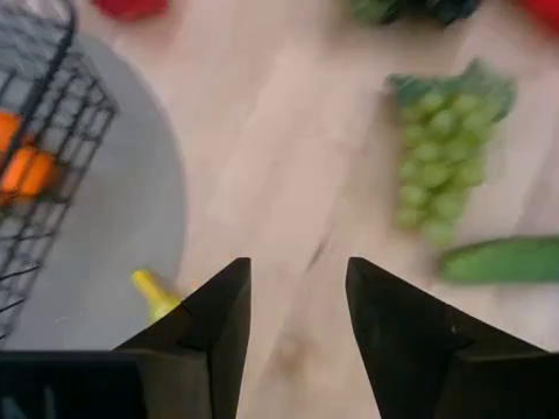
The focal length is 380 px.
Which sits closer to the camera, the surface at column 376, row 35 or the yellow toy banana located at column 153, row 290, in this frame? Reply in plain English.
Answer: the yellow toy banana located at column 153, row 290
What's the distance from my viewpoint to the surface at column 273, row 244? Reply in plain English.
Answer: Roughly 12.1 inches.
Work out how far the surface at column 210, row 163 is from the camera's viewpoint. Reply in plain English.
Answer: Depth: 12.5 inches.
